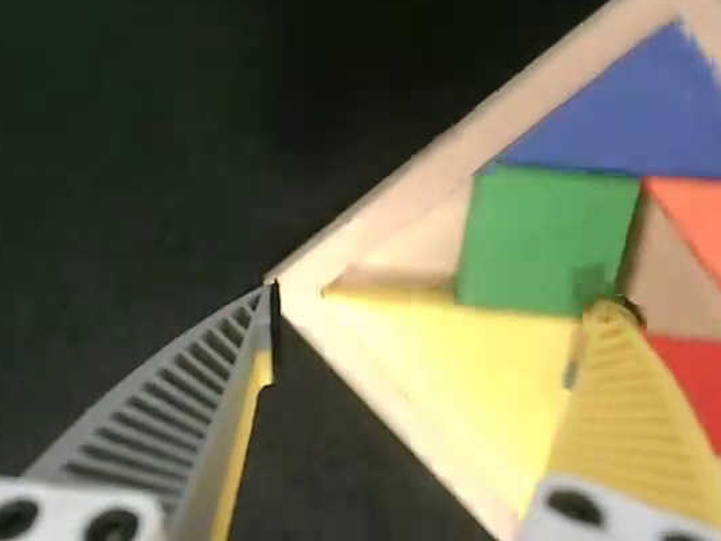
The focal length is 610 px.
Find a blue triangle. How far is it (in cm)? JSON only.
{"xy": [647, 113], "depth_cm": 12.9}
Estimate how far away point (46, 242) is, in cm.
14.9
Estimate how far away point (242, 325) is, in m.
0.116
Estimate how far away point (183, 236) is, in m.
0.146
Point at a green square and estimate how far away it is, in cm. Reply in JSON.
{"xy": [547, 234], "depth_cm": 13.8}
